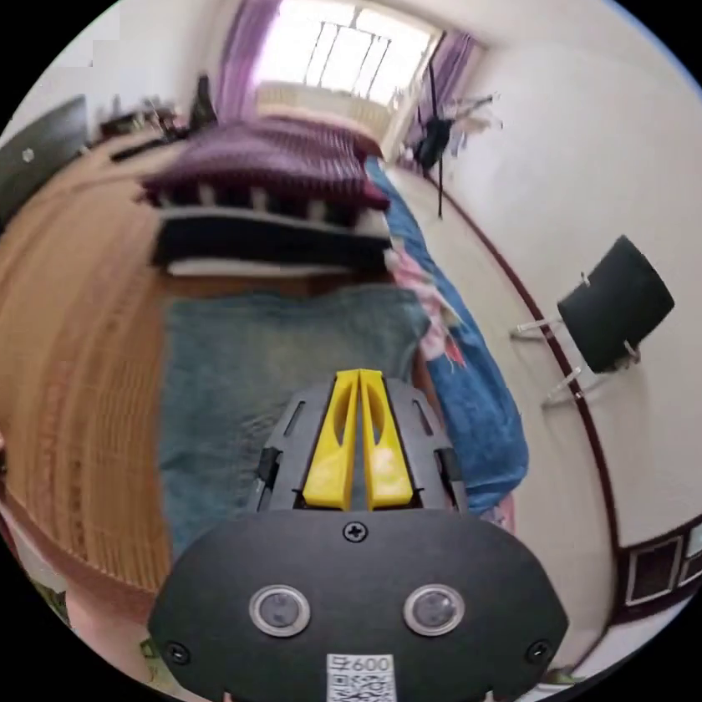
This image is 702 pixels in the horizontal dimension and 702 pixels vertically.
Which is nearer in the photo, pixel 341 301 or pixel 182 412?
pixel 182 412

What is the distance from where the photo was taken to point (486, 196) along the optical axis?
308.9cm

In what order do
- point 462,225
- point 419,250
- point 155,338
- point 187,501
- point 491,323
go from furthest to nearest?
point 462,225 > point 491,323 > point 419,250 > point 155,338 > point 187,501

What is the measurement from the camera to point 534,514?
1.304 metres

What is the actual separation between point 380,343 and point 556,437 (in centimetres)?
259.2

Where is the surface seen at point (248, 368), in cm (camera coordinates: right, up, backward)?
(-19.4, -3.3, -42.5)

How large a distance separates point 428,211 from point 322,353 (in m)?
3.974

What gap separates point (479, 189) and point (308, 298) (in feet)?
14.527

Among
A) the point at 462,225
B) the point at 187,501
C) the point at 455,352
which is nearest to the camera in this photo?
the point at 187,501

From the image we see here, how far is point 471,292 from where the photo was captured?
2541 mm

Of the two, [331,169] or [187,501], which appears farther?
[331,169]

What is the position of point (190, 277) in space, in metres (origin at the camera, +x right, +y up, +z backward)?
(-0.388, 0.172, -0.476)

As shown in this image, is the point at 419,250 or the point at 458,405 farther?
the point at 419,250

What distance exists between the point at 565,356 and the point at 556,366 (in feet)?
0.860

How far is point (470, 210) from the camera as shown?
138.73 inches

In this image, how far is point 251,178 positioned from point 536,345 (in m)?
3.347

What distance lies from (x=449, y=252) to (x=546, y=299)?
1.577 metres

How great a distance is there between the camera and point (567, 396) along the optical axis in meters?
2.176

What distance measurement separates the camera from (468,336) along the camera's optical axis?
0.567 m

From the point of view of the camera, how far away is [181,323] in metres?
0.410

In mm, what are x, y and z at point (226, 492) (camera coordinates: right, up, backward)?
(-194, -219, -300)

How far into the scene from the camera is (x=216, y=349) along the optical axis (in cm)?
41.7

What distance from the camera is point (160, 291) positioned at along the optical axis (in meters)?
0.432
